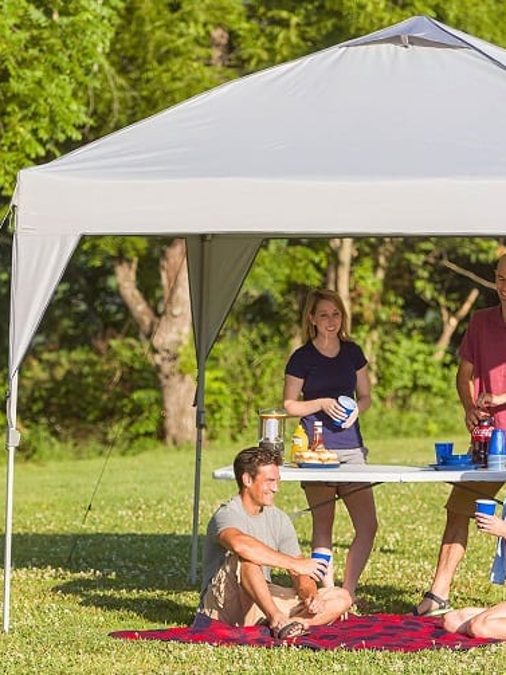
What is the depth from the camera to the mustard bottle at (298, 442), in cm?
1701.3
